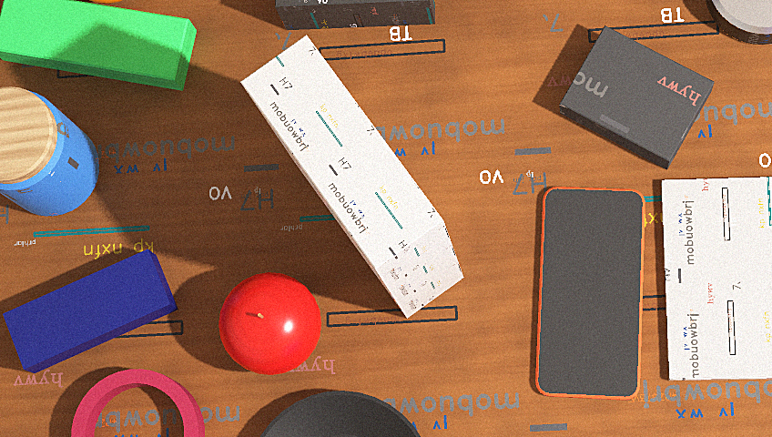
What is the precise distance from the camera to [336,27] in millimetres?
1322

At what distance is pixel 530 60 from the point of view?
1.302 meters

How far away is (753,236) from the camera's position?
4.091ft

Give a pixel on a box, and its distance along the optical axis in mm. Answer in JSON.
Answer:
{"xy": [635, 96], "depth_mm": 1258}

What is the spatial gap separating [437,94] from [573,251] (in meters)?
0.165

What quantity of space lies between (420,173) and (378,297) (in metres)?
0.102

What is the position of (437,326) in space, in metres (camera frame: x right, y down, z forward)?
(0.039, 0.082, 1.268)

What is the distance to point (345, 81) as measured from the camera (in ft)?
4.314

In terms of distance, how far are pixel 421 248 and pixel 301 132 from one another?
10.9 centimetres

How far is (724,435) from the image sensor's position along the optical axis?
4.032ft

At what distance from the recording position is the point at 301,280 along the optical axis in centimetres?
128.6

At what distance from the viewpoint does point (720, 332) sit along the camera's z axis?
1235 mm

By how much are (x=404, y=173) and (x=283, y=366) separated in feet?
0.744

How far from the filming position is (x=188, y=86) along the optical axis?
1.328 m

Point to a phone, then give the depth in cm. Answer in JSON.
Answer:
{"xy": [591, 293], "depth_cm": 125.2}

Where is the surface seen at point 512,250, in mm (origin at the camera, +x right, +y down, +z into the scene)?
(96, 25, 1274)

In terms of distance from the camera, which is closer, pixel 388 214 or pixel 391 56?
pixel 388 214

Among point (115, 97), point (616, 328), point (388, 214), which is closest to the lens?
point (388, 214)
